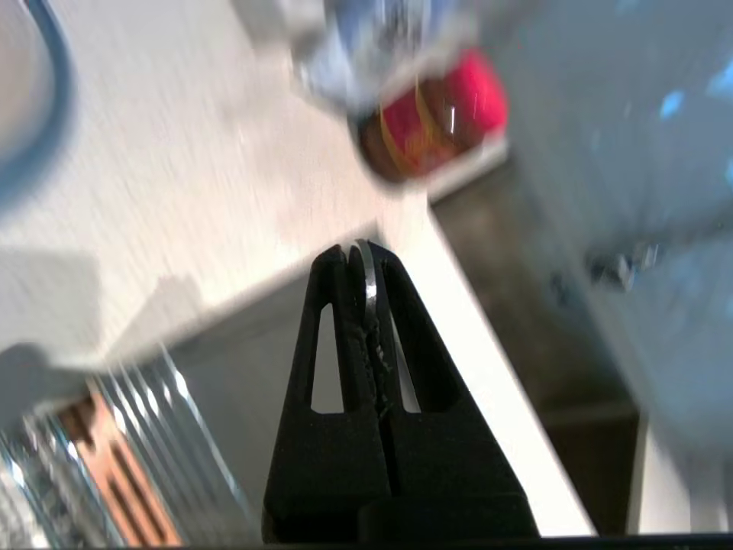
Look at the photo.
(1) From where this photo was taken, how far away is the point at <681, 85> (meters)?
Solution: approx. 0.828 m
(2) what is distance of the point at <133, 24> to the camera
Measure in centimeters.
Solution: approx. 37.4 cm
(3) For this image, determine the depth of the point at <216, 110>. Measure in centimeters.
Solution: approx. 40.6 cm
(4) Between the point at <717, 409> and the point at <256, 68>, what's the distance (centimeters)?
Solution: approx. 98.2 cm
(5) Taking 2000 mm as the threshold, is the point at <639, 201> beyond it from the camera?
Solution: no
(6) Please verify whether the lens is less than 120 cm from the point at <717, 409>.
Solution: yes
